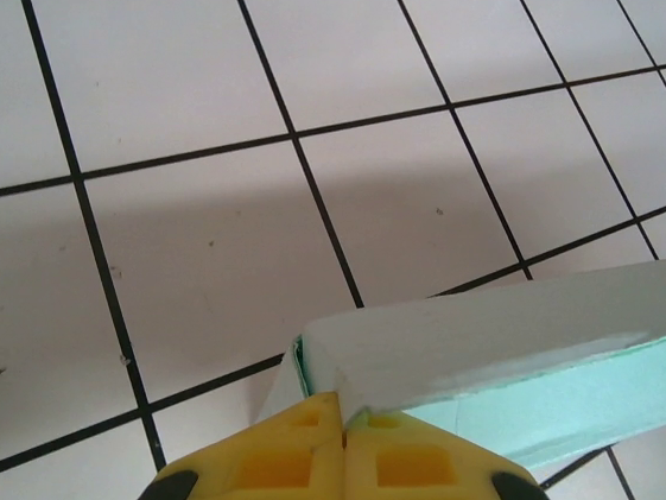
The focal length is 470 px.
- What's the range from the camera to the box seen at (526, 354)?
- 0.092 m.
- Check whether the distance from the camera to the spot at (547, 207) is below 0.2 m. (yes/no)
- No.
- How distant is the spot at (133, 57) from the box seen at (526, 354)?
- 0.216 m.
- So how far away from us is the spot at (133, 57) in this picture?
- 0.221 m.
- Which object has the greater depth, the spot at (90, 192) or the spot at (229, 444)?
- The spot at (90, 192).
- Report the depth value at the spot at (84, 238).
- 0.190 m.
